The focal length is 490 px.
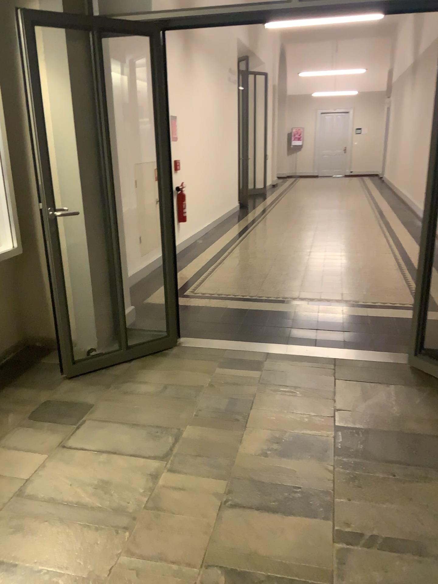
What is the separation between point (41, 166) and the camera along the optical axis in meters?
2.65

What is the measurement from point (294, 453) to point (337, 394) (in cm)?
63

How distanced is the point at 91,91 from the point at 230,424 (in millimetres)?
2228

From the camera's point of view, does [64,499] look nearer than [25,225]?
Yes

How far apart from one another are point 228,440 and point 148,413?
51 cm

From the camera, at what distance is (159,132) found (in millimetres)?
3088

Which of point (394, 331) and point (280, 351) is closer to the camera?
point (280, 351)

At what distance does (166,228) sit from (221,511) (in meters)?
1.88

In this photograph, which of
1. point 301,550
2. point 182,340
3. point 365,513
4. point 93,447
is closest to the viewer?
point 301,550

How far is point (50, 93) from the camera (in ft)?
8.73

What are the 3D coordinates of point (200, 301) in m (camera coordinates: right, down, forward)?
(-0.16, 0.14, 4.42)

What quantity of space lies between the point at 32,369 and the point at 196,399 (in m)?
1.17

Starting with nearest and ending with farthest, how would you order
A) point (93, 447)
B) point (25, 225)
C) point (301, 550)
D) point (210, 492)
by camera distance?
point (301, 550)
point (210, 492)
point (93, 447)
point (25, 225)

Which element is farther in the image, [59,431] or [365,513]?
[59,431]

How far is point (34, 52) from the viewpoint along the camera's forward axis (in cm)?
257

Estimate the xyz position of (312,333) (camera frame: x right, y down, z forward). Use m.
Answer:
(0.72, 0.36, 3.69)

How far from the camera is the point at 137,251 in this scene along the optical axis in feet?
14.5

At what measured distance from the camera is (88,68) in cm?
307

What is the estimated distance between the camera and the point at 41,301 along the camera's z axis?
11.6ft

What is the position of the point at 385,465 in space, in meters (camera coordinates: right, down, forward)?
(0.76, 0.82, 2.21)

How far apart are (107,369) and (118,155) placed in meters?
2.38

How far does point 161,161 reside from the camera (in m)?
3.15

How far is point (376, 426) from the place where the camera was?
2506 mm
